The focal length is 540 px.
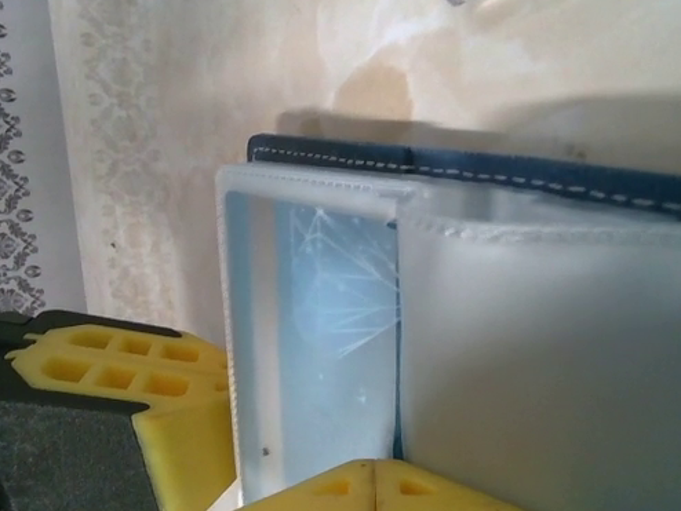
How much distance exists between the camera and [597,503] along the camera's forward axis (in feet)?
0.197

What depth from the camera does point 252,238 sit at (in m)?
0.112

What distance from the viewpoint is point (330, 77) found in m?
0.113

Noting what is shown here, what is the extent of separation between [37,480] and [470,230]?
0.115 metres

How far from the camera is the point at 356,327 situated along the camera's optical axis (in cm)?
9.3

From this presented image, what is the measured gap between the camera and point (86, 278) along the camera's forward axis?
21.29 inches

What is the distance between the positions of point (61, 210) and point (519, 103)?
0.611 meters

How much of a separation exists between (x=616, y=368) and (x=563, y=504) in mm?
20

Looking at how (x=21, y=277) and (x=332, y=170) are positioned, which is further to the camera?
(x=21, y=277)

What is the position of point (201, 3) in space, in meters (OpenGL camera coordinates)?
(-0.042, 0.077, -0.172)

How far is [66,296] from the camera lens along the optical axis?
1.985ft

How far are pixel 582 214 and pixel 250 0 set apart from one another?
11.3cm

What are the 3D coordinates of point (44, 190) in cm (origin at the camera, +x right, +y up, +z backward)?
(-30.7, 6.7, -58.5)

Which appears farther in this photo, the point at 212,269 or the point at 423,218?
the point at 212,269

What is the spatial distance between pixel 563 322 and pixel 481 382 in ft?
0.051

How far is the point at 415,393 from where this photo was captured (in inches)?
3.20

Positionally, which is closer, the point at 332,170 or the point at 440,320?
the point at 440,320

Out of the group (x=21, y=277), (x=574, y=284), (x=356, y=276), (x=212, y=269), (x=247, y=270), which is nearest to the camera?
(x=574, y=284)

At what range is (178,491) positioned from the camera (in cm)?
12.6

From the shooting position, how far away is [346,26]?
106 mm

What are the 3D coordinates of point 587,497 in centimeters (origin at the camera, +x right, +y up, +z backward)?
(2.9, -2.9, -6.1)

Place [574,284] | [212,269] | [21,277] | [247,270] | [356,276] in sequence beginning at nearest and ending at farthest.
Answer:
[574,284]
[356,276]
[247,270]
[212,269]
[21,277]
